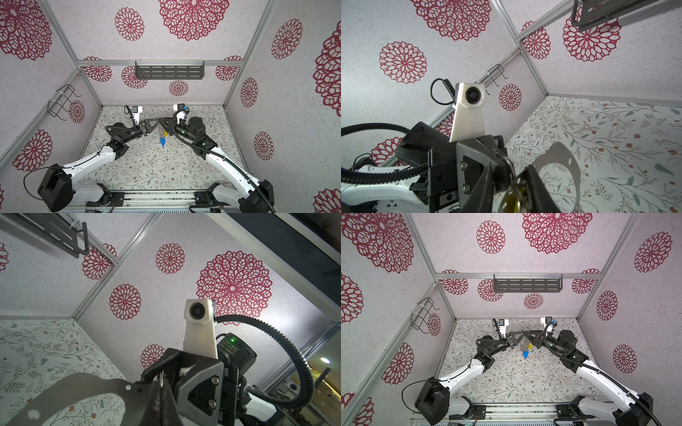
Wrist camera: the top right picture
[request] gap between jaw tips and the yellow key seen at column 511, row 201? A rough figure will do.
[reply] Approx. 2cm
